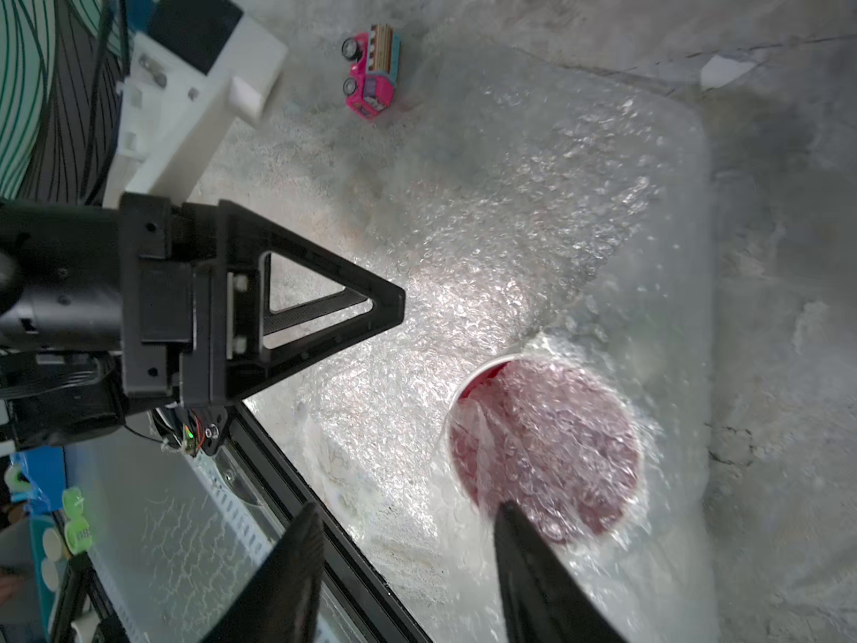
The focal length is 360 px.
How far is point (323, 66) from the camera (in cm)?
30.0
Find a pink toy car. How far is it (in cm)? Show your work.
Position in the image: (370, 75)
Edges: (350, 71), (398, 71)
Size in pixels = 398 - 350 = 48 px
Real size: about 3.6 cm
Depth = focal length * real size / size in pixels = 360 * 3.6 / 48 = 27.0 cm
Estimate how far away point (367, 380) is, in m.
0.297
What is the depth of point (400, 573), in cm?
29.6
